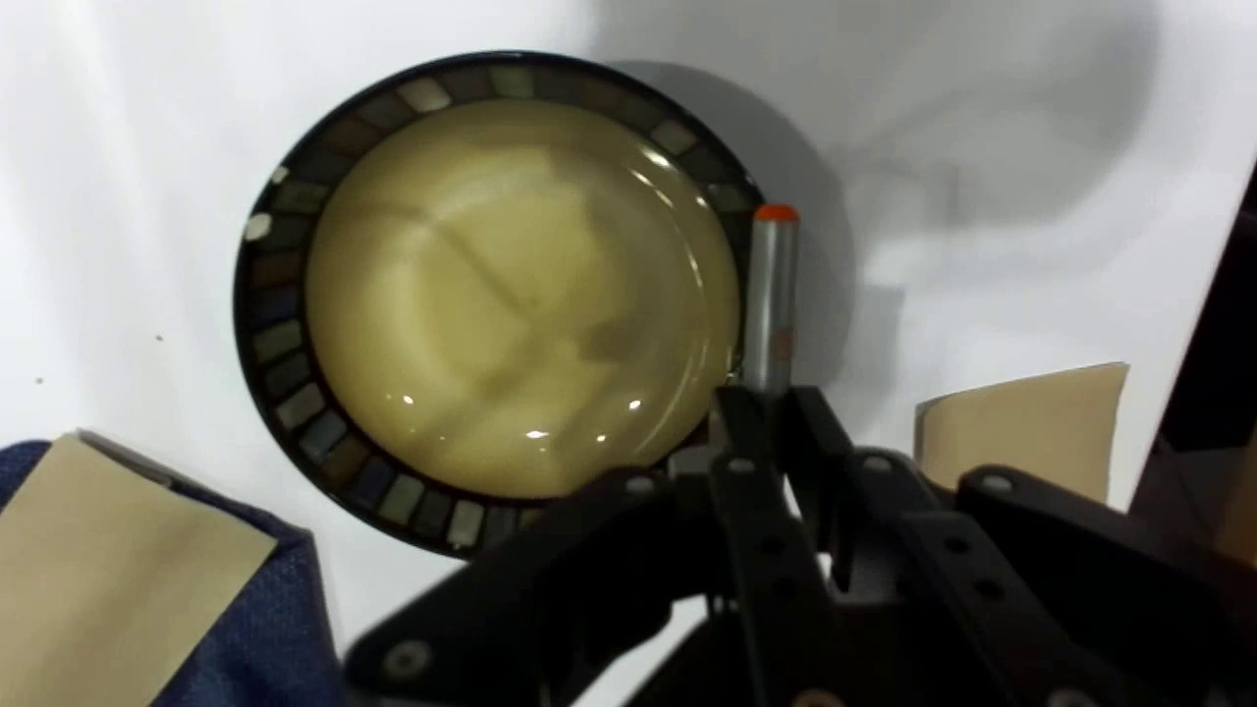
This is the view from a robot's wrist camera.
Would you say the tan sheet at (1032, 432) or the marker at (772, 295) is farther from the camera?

The tan sheet

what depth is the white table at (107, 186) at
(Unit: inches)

11.0 inches

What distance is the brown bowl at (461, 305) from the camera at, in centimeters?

30.3 centimeters

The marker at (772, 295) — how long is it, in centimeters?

4.2 centimeters

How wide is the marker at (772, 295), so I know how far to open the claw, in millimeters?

11 millimeters

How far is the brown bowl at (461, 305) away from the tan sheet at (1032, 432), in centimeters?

28.7 centimeters

